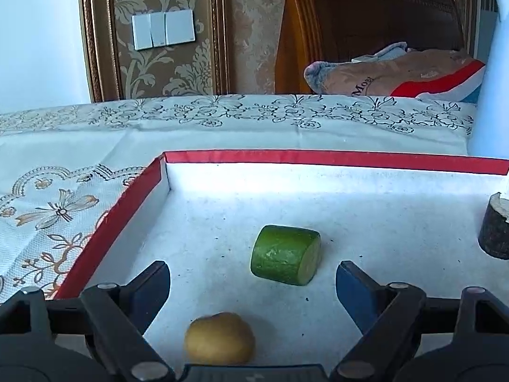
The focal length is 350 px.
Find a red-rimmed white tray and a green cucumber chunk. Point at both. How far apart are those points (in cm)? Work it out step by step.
Red-rimmed white tray: at (116, 217), depth ≈ 21.1 cm
Green cucumber chunk: at (285, 254), depth ≈ 18.4 cm
Offset in the image plane ≈ 10.5 cm
Depth offset = 21.1 - 18.4 = 2.7 cm
Straight-line distance = sqrt(offset in the image plane^2 + depth offset^2) = sqrt(10.5^2 + 2.7^2) = 10.8 cm
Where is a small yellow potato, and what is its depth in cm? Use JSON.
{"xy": [219, 339], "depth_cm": 14.2}
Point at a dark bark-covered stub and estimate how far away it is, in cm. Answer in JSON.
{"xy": [502, 226], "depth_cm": 19.0}
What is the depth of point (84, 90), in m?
0.775
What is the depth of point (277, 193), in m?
0.282
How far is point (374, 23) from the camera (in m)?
1.320
